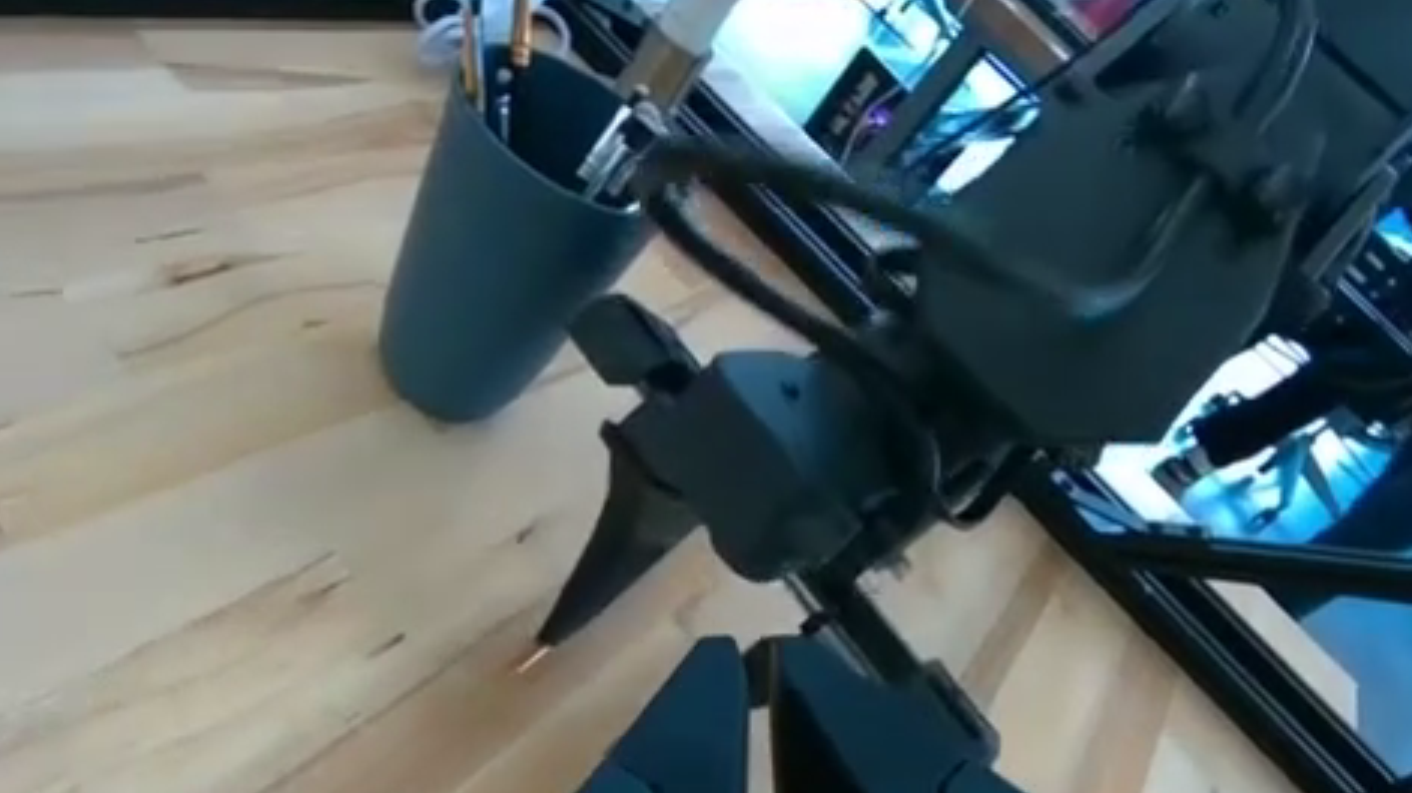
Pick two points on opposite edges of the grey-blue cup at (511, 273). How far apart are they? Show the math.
True size ≈ 13.7 cm
Opposite edges: (463, 418), (579, 70)
Apparent size = √((579 − 463)² + (418 − 70)²) = 367 px
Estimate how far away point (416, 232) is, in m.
0.339
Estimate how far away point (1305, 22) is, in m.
0.235
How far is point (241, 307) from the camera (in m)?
0.368
